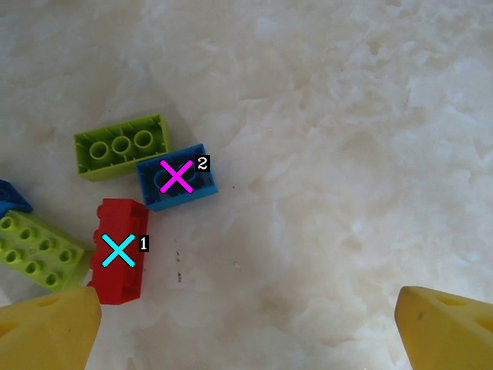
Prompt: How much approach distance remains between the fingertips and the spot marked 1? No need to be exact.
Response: Approx. 81 millimeters

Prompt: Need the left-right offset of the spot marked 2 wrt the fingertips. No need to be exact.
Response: Left 48 millimeters

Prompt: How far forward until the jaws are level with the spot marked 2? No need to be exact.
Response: Approx. 122 millimeters

